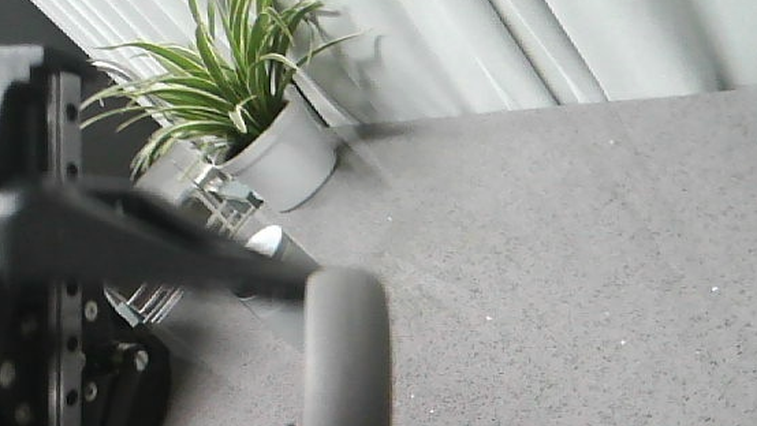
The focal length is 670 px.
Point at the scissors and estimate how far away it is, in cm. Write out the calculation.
Location: (343, 402)
Opposite edges: (303, 407), (389, 412)
Span in pixels = √((389 - 303)² + (412 - 407)²) = 86 px
True span ≈ 1.1 cm
Depth = focal length · true span / span in pixels = 670 · 1.1 / 86 = 8.6 cm
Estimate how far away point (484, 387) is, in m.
0.537
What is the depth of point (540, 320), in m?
0.546
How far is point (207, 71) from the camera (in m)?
1.024
